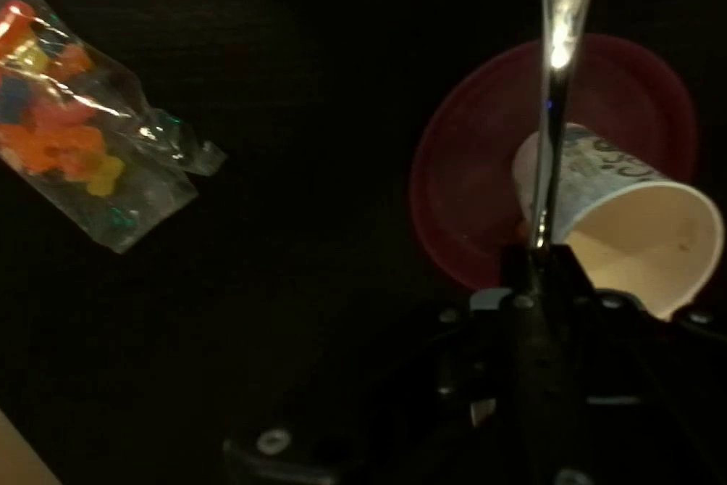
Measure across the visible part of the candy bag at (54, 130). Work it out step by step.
Physical size ≈ 8.3 cm
Edges: (18, 173), (116, 61)
Apparent size = √((116 - 18)² + (173 - 61)²) = 149 px
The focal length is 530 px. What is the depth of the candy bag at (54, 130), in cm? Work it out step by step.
Distance from the camera = focal length · physical size / apparent size = 530 · 8.3 / 149 = 29.5 cm
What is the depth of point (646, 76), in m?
0.32
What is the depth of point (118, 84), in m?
0.28
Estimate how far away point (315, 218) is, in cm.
34.3
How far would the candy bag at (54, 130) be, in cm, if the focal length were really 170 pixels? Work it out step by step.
Distance from the camera = focal length · physical size / apparent size = 170 · 8.3 / 149 = 9.5 cm
